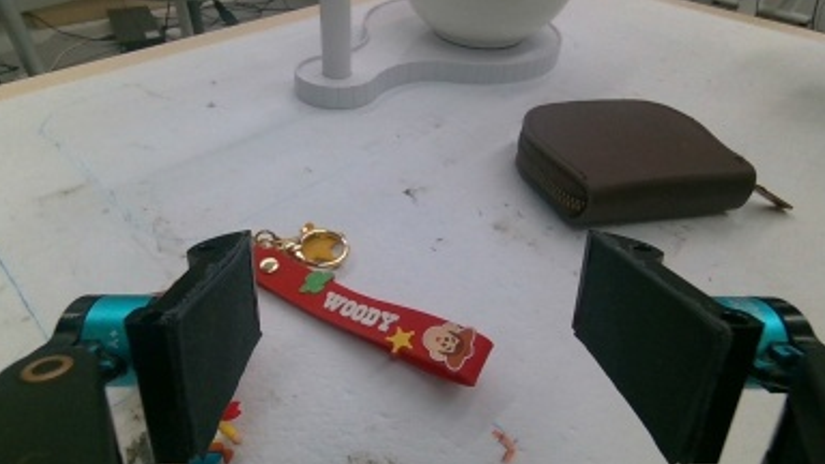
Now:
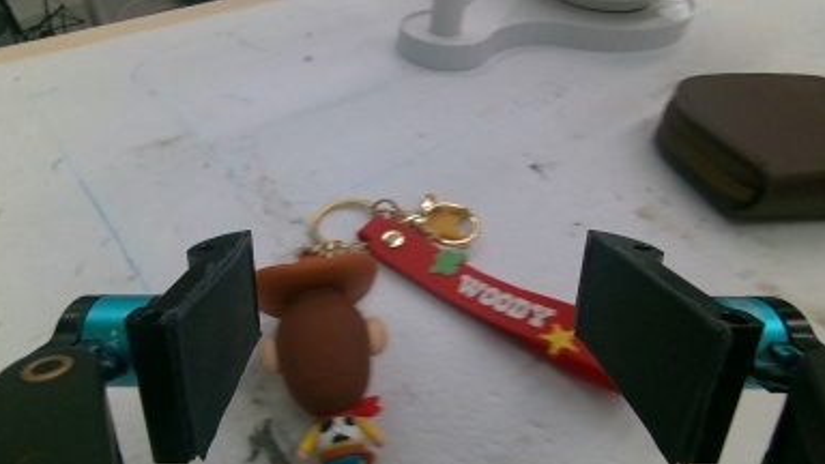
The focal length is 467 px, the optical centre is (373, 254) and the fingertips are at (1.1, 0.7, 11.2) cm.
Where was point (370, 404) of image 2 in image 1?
[233, 409]
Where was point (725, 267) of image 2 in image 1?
[563, 267]
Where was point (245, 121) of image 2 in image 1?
[147, 167]
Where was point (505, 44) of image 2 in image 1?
[393, 82]
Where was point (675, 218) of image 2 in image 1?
[526, 228]
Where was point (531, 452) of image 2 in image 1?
[377, 438]
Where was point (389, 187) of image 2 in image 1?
[275, 219]
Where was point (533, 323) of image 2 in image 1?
[381, 328]
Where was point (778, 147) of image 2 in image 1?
[600, 162]
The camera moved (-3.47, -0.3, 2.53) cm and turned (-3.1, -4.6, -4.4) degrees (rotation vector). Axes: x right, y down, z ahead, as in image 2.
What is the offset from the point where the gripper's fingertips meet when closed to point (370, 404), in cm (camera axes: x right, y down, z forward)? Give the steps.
Same point in image 1: (233, 409)
Lens distortion: small
Corrected for the turn = (233, 409) rotated by (3.1, 4.6, 4.4) degrees = (265, 369)
Disparity in x = 265 - 370 = -105 px
Pixels from centre = 265 - 373 = -108 px
Depth = (focal length * move right - pixels from centre * move ahead) / disparity = (467 * (-3.47) - (-108) * 2.53) / (-105) = (-1620.49 - (-273.24)) / (-105) = -1347.25 / (-105) = 12.8 cm
Right of the camera = (x - centre x) * depth / focal length = (370 - 373) * 12.8 / 467 = -0.1 cm
Down from the camera = (y - centre y) * depth / focal length = (404 - 254) * 12.8 / 467 = 4.1 cm
From the fingertips = (right, down, depth) - fingertips = (-0.1, 4.1, 12.8) - (1.1, 0.7, 11.2) = (-1.2, 3.4, 1.6) cm
Between the fingers? no
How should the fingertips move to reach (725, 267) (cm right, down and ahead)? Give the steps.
Same point in image 1: (563, 267)
Lens distortion: small
Corrected for the turn = (563, 267) rotated by (3.1, 4.6, 4.4) degrees = (607, 258)
Disparity in x = 607 - 725 = -118 px
Pixels from centre = 607 - 373 = 234 px
Depth = (focal length * move right - pixels from centre * move ahead) / disparity = (467 * (-3.47) - 234 * 2.53) / (-118) = (-1620.49 - 592.02) / (-118) = -2212.51 / (-118) = 18.8 cm
Right of the camera = (x - centre x) * depth / focal length = (725 - 373) * 18.8 / 467 = 14.2 cm
Down from the camera = (y - centre y) * depth / focal length = (267 - 254) * 18.8 / 467 = 0.5 cm
From the fingertips = (right, down, depth) - fingertips = (14.2, 0.5, 18.8) - (1.1, 0.7, 11.2) = (13.1, -0.2, 7.6) cm
Between the fingers? no
